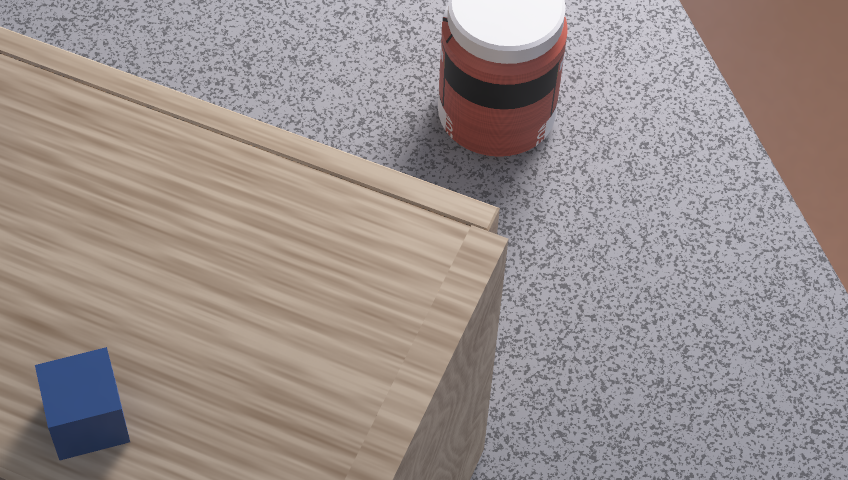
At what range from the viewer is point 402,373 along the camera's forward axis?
0.732m

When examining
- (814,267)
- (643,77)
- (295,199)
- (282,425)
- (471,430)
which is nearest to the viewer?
(282,425)

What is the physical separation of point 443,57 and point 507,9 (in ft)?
0.168

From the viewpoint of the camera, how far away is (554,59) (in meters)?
0.988

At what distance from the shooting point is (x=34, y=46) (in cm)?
82.4

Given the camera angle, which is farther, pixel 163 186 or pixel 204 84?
pixel 204 84

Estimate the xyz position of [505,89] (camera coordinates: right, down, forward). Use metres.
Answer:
(0.046, -0.085, 0.990)

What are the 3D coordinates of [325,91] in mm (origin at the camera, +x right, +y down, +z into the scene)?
(-61, -92, 1076)

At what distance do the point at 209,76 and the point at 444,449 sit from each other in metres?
0.365

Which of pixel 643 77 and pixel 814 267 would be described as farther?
pixel 643 77

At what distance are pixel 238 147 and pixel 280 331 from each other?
0.099 m

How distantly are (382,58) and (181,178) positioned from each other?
1.080 feet

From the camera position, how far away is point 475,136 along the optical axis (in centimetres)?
103.3

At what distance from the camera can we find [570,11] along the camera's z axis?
1115 mm

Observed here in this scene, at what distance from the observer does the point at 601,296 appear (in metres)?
0.999

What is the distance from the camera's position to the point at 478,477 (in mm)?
935

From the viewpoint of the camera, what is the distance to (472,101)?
1007 millimetres

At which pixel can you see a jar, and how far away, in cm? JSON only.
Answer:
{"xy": [501, 72], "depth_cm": 97.9}
